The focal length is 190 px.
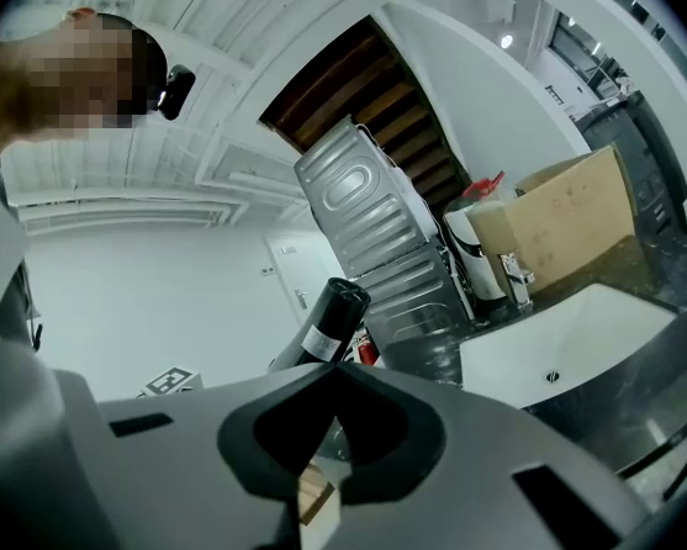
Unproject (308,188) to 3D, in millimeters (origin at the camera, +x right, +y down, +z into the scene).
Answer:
(-210, -533, 1065)

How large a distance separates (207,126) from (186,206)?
0.850 metres

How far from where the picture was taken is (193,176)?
1.577 meters

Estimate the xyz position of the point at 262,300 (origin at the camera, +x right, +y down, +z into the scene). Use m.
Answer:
(-1.041, 0.327, 2.257)

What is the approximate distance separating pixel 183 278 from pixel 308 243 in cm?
229.3

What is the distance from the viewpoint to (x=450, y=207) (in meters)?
1.371

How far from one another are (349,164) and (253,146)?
4.136 ft

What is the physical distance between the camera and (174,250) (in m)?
1.592

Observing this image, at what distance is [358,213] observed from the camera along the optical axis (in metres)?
0.948

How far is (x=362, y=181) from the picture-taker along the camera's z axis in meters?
0.905

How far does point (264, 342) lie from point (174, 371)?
2.105m

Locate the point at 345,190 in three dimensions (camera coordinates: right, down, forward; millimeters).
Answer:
(15, -458, 956)

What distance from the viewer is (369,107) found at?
137.5cm

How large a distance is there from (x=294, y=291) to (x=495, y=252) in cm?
253.9

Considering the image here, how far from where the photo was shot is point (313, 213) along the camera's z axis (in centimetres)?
109.7

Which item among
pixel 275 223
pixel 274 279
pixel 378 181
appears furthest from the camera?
pixel 275 223

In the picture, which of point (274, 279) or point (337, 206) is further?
point (274, 279)

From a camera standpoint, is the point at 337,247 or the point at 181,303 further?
the point at 181,303

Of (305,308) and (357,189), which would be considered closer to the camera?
(357,189)

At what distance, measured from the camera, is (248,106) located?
104.3cm

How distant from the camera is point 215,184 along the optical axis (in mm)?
1570

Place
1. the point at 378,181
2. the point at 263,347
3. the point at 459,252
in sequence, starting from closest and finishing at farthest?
the point at 378,181
the point at 459,252
the point at 263,347

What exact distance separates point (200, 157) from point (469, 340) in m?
2.497
